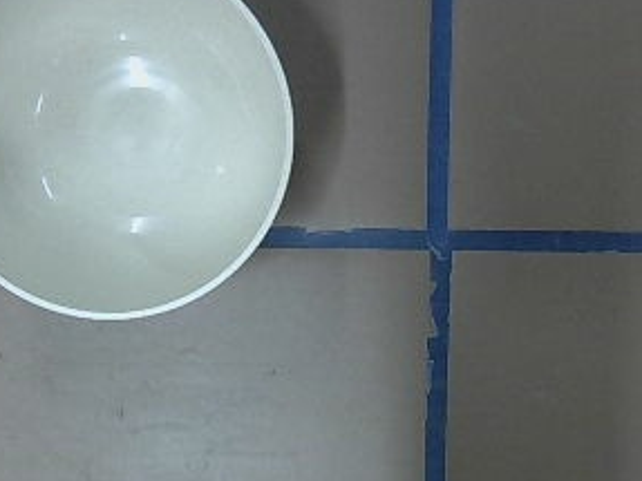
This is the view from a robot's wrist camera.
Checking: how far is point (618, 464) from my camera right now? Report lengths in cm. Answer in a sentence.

Looking through the camera, point (618, 464) is about 49.1 centimeters away.

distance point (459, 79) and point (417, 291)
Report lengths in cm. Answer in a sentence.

The 3D distance between point (459, 79) and point (417, 291) comes to 10.1 centimeters.

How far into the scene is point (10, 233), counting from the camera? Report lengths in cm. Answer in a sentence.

The depth of point (10, 233) is 47.8 centimeters.

